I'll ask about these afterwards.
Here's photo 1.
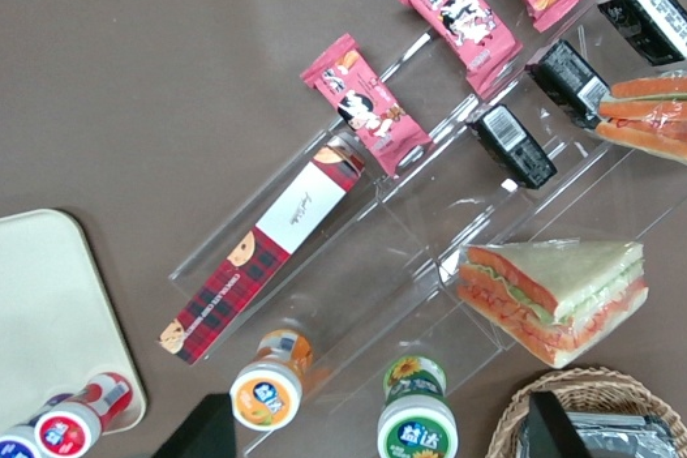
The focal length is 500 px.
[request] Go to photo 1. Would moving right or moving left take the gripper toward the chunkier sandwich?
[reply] right
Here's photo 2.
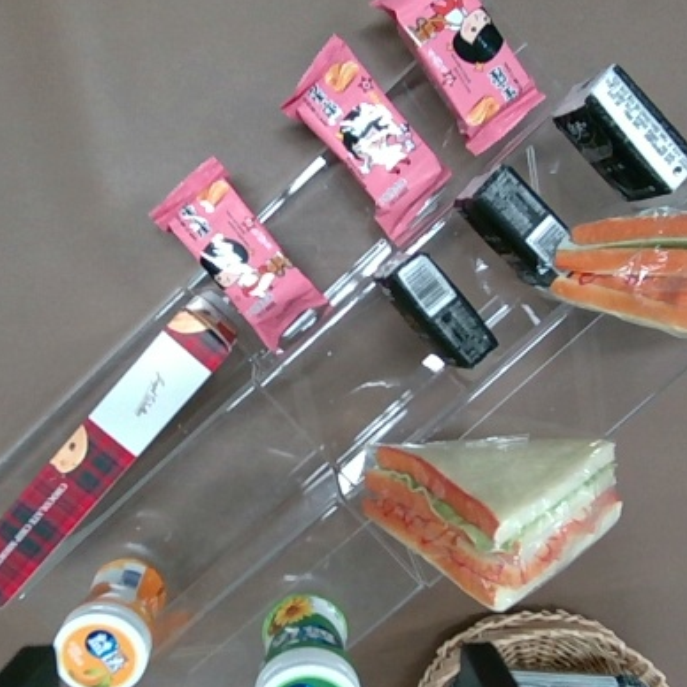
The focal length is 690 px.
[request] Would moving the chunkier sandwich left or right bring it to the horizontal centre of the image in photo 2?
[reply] left
